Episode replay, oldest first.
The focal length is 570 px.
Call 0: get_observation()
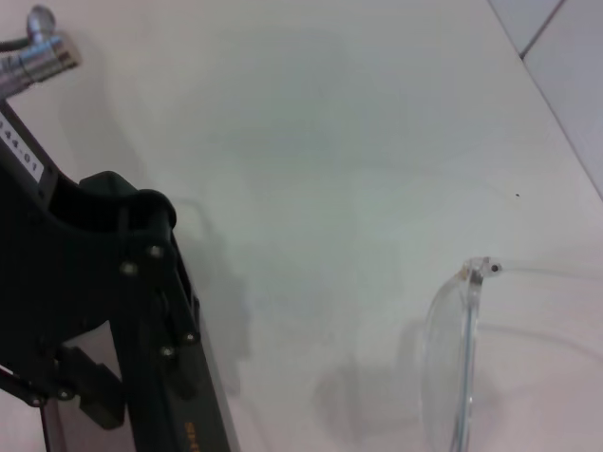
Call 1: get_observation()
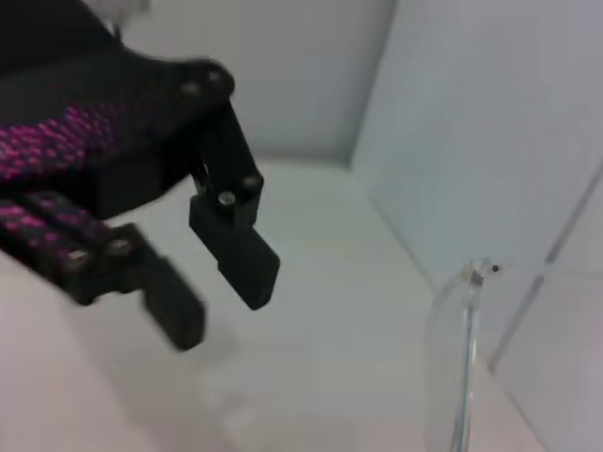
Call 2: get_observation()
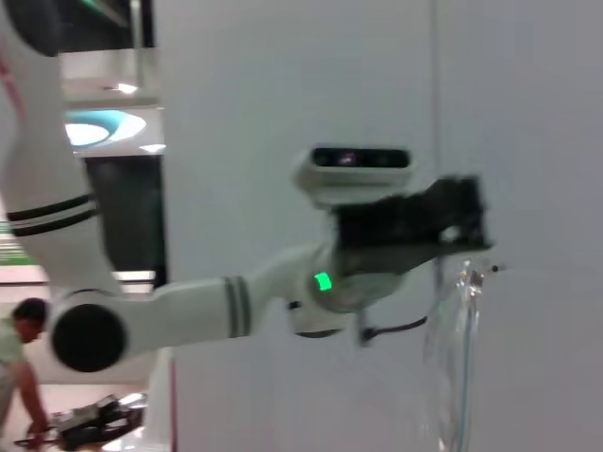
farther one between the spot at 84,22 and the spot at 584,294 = The spot at 84,22.
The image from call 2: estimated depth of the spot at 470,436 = 29.7 inches.
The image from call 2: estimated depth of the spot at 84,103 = 144.7 inches.
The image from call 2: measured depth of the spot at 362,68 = 29.7 inches.
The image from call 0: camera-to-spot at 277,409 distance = 13.0 inches.
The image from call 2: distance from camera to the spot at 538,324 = 29.1 inches.
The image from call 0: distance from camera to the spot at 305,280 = 14.7 inches.
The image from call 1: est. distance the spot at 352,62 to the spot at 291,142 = 5.9 inches.
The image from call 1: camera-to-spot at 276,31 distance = 30.0 inches.
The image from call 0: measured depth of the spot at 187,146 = 15.7 inches.
